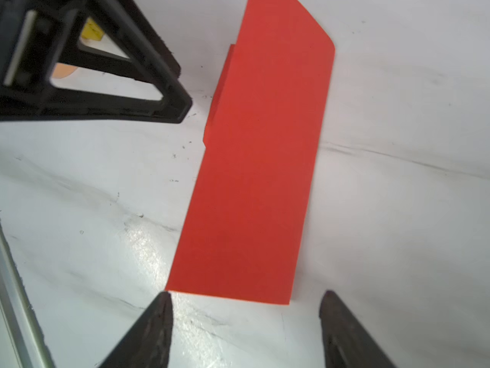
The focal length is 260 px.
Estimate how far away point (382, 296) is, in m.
0.169
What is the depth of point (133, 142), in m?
0.242
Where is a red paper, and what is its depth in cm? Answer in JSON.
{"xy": [236, 253], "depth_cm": 14.4}
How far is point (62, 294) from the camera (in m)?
0.210
